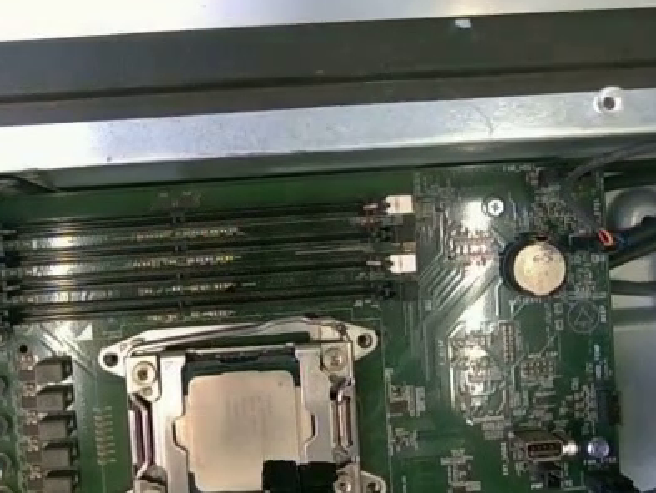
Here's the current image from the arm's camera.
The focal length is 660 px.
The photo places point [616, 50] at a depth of 10.2cm.
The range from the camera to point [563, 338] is 26.2cm.
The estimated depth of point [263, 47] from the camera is 9.4cm.
